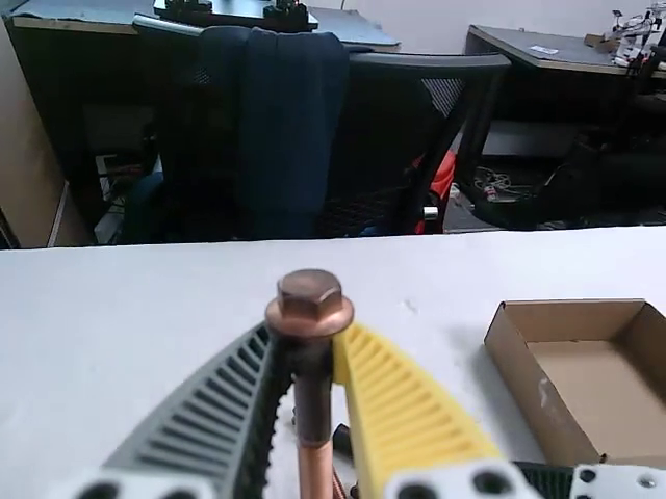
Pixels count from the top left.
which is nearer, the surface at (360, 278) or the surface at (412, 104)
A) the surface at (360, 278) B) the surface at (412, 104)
A) the surface at (360, 278)
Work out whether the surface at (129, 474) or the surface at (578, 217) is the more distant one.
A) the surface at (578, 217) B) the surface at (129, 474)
A) the surface at (578, 217)
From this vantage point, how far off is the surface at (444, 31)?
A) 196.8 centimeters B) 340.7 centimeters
A) 196.8 centimeters
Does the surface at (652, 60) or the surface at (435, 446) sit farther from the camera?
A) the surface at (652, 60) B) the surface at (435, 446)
A) the surface at (652, 60)
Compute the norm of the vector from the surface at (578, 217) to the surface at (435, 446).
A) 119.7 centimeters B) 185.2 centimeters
B) 185.2 centimeters
